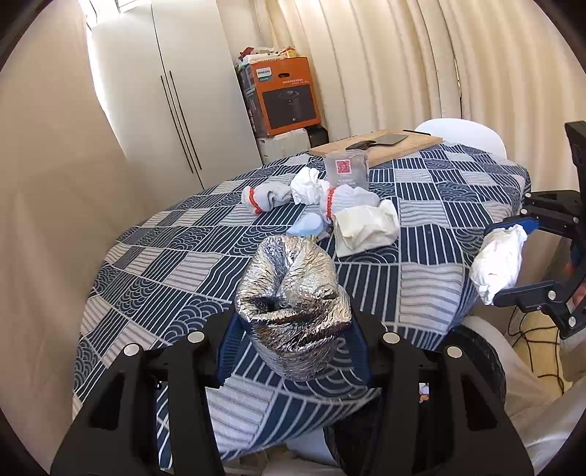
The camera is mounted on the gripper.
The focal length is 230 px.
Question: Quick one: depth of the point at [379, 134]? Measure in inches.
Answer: 26.5in.

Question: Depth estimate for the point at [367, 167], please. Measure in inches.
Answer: Maybe 12.7in.

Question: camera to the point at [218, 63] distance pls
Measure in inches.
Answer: I'd say 47.1in.

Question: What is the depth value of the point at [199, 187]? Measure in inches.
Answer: It's roughly 60.5in from the lens.

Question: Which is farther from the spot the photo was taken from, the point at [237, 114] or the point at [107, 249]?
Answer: Farther: the point at [237, 114]

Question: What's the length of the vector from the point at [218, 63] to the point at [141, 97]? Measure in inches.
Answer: Estimated: 23.8in.

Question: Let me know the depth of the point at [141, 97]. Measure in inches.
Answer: The camera is 41.3in from the point at [141, 97].

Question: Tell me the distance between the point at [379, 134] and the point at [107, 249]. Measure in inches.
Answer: roughly 34.9in

